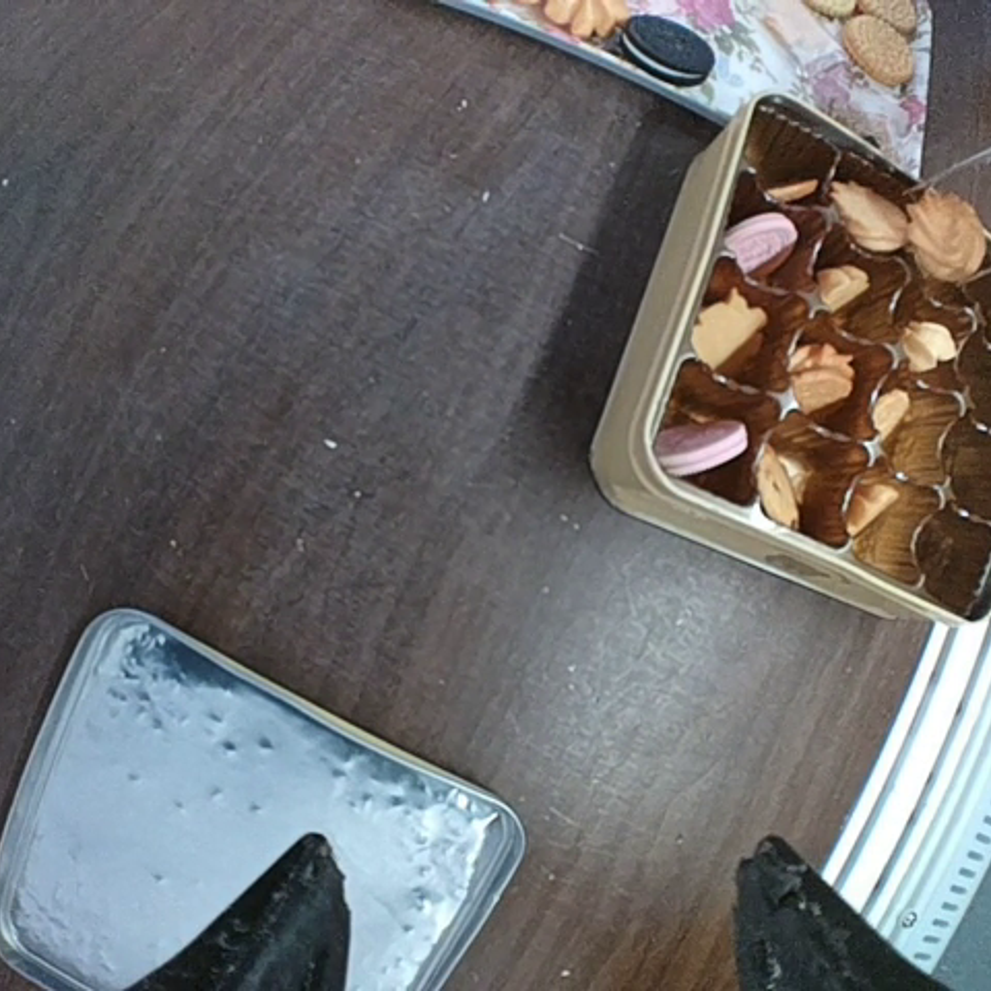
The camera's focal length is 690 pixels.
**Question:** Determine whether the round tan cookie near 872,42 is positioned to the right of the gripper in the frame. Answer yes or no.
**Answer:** yes

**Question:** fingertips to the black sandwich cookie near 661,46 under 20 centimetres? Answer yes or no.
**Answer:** no

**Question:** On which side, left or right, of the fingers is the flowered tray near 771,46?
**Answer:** right

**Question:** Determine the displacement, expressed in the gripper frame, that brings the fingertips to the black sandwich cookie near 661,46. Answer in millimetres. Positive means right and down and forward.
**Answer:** 54, -172, 263

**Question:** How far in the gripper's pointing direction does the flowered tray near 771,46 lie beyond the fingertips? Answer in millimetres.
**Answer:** 316

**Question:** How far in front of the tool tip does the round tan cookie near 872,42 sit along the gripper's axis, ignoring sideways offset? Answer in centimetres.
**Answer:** 33.2

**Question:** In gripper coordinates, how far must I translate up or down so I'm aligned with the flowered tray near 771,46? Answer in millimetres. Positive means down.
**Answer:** -193

